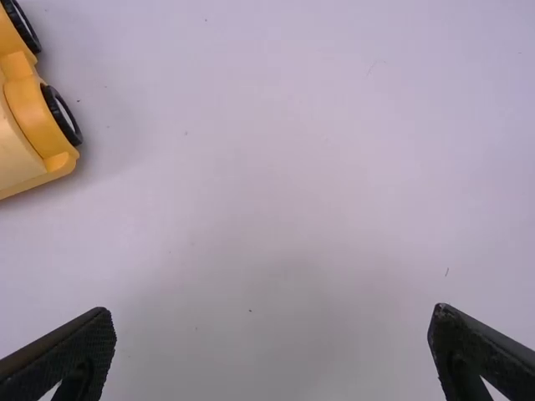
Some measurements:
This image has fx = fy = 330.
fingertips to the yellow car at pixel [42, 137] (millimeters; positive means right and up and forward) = -91, 40, 58
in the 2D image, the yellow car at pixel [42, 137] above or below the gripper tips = above
